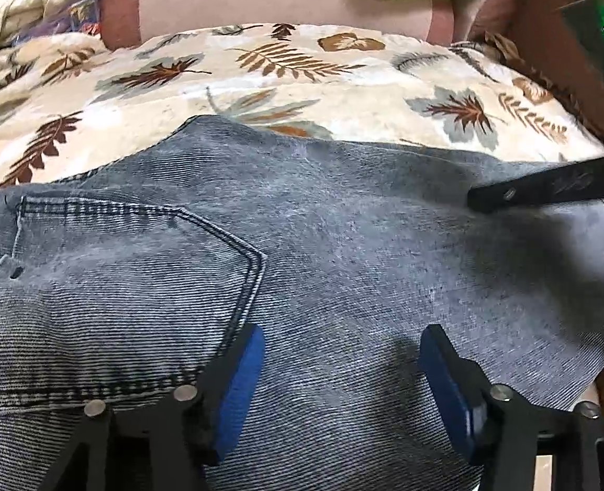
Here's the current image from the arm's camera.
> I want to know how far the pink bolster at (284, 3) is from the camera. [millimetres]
498 mm
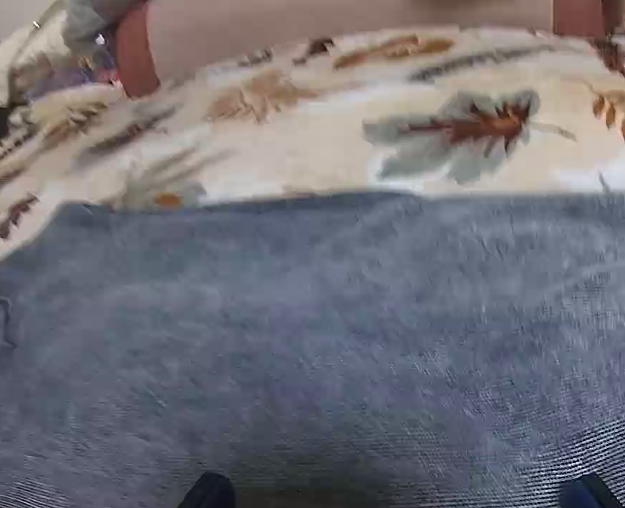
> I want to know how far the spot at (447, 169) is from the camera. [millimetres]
258 mm
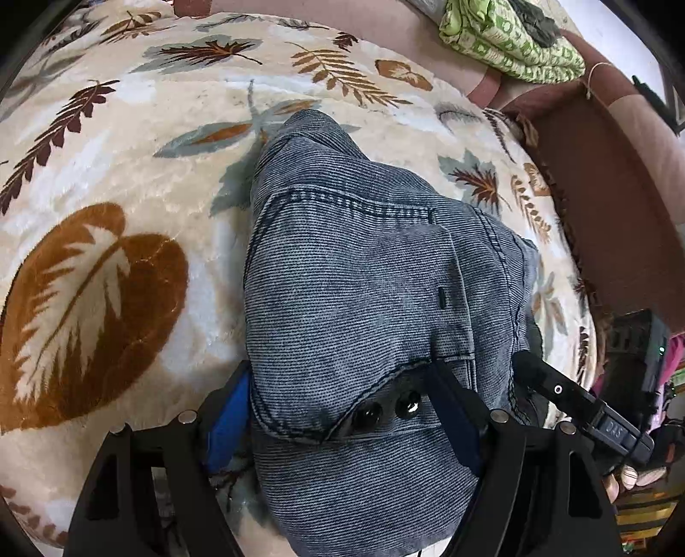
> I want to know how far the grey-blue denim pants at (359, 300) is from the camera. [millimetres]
107 mm
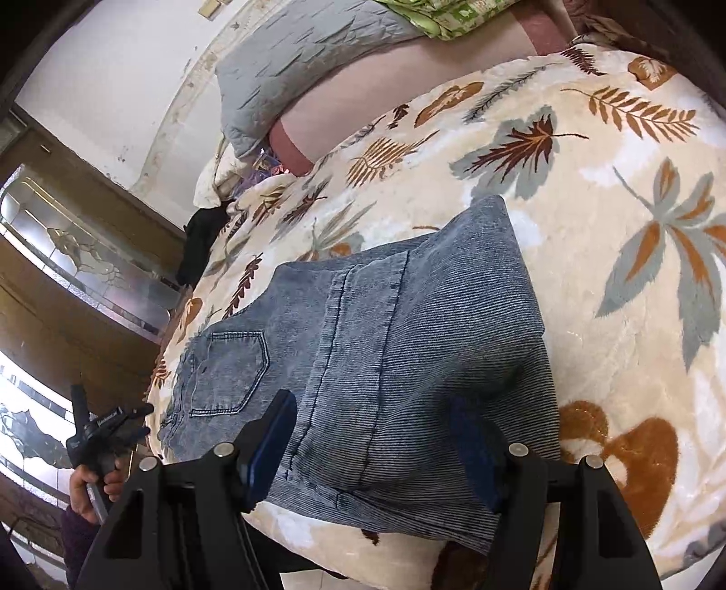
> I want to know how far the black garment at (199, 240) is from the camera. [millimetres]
802 mm
